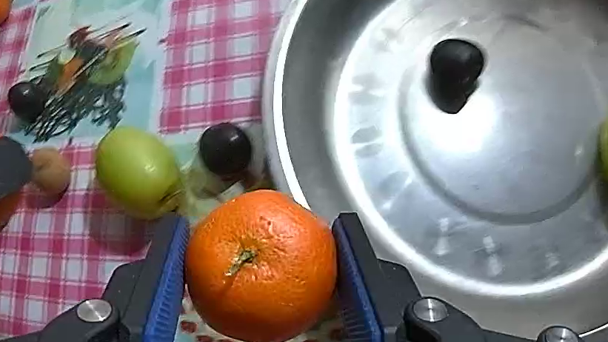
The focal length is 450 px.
**Question:** Is the green fruit at <136, 166> under 8.8 centimetres across? (Y/N)
**Answer:** Y

**Question:** Determine whether the green fruit at <136, 166> must move left or right to become horizontally centred in the image.
**Answer:** right

